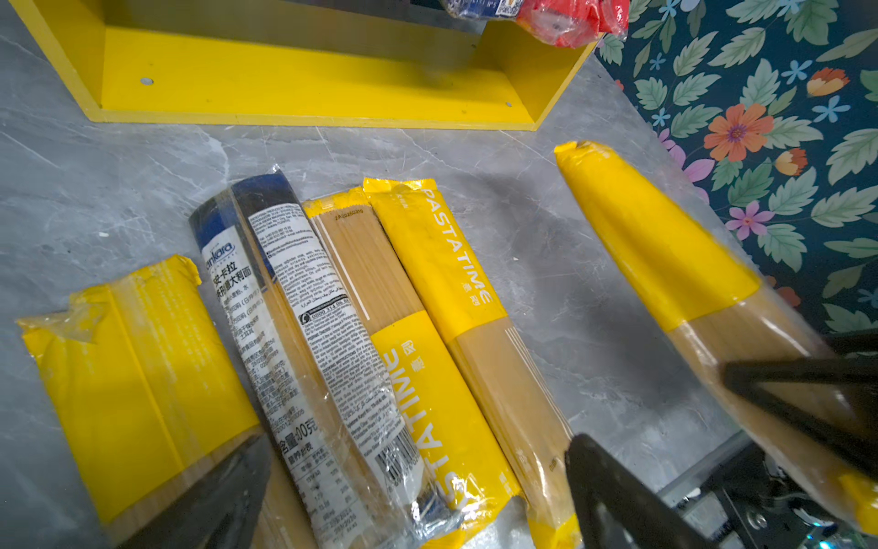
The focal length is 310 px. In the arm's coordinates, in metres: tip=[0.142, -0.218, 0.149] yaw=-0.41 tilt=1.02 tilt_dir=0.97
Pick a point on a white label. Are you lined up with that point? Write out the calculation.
White label: pixel (336, 336)
Going straight down, the gripper lands at: (365, 461)
Error right in the picture ≈ -0.025 m
Error up in the picture ≈ 0.069 m
Picture right, in the arm's axes = (cos(yaw), sin(yaw)) = (cos(-0.41), sin(-0.41)) = (0.917, -0.399)
Picture up, in the arm's axes = (-sin(yaw), cos(yaw)) = (0.399, 0.917)
Move = error right × picture right + error up × picture up = -0.025 × (0.917, -0.399) + 0.069 × (0.399, 0.917) = (0.005, 0.073) m
Target = tip + move = (0.142, -0.218) + (0.005, 0.073) = (0.147, -0.145) m
Distance to move = √(0.005² + 0.073²) = 0.073 m
Lined up (within 0.02 m)? 0.073 ≥ 0.02, so no
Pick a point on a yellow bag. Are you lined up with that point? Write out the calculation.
Yellow bag: pixel (437, 256)
Going straight down, the gripper lands at: (365, 461)
Error right in the picture ≈ 0.051 m
Error up in the picture ≈ 0.149 m
Picture right, in the arm's axes = (cos(yaw), sin(yaw)) = (cos(-0.41), sin(-0.41)) = (0.917, -0.399)
Picture up, in the arm's axes = (-sin(yaw), cos(yaw)) = (0.399, 0.917)
Move = error right × picture right + error up × picture up = 0.051 × (0.917, -0.399) + 0.149 × (0.399, 0.917) = (0.106, 0.116) m
Target = tip + move = (0.142, -0.218) + (0.106, 0.116) = (0.248, -0.102) m
Distance to move = √(0.106² + 0.116²) = 0.157 m
Lined up (within 0.02 m)? 0.157 ≥ 0.02, so no
